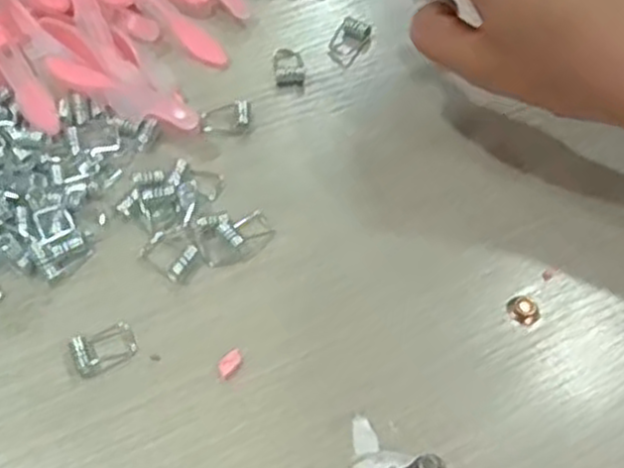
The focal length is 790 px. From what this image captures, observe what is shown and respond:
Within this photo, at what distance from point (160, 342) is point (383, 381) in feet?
0.279

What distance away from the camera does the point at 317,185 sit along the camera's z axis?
34.0cm

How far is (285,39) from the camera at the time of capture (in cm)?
39.1

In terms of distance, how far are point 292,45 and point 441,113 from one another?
0.083 m

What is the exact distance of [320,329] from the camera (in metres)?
0.303

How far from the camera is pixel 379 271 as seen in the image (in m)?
0.317

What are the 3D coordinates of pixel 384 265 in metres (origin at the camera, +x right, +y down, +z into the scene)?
(0.029, 0.013, 0.319)

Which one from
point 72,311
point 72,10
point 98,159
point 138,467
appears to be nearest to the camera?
point 138,467

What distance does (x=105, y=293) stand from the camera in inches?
12.24

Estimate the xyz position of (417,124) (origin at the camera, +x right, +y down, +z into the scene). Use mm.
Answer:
(48, -50, 358)

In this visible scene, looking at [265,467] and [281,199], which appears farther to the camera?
[281,199]

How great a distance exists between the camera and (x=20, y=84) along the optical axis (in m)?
0.358

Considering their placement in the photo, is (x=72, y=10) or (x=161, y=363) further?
(x=72, y=10)

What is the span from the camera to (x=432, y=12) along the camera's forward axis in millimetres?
319

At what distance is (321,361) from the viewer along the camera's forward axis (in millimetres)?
295

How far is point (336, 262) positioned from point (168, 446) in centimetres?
9.8

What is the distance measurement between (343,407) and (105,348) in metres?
0.092

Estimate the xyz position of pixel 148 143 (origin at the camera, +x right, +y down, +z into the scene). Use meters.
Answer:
(-0.072, -0.040, 0.349)

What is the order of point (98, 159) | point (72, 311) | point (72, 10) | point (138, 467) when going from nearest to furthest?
point (138, 467) → point (72, 311) → point (98, 159) → point (72, 10)

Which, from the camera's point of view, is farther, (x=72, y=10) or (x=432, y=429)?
(x=72, y=10)

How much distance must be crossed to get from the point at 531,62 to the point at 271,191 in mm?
117

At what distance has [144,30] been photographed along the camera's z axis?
37.7cm

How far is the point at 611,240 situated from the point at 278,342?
144 millimetres
